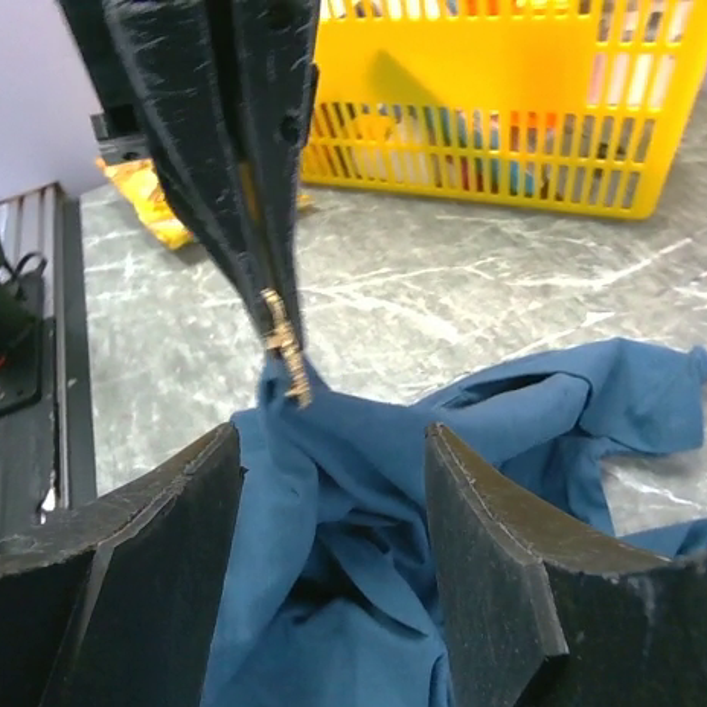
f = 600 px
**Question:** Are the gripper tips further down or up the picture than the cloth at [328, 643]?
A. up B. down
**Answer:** A

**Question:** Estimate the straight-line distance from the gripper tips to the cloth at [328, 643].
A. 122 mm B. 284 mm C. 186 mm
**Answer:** C

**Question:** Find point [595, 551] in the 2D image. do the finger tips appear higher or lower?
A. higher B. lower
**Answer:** A

